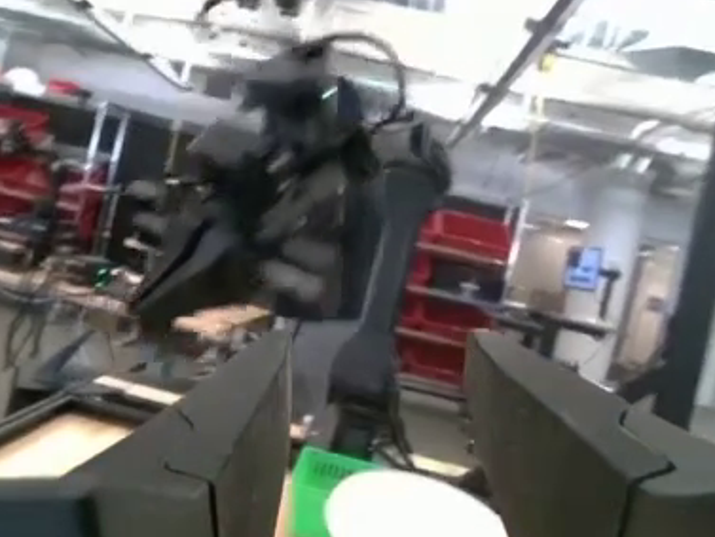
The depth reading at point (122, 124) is 15.0ft.
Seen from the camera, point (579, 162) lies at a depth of 15.5ft.
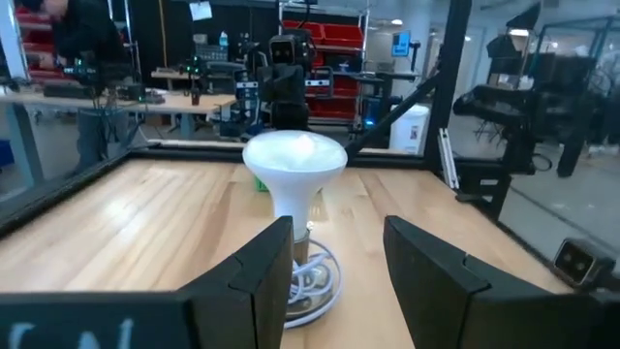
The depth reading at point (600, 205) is 9.2ft.
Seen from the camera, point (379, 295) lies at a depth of 1.2ft.
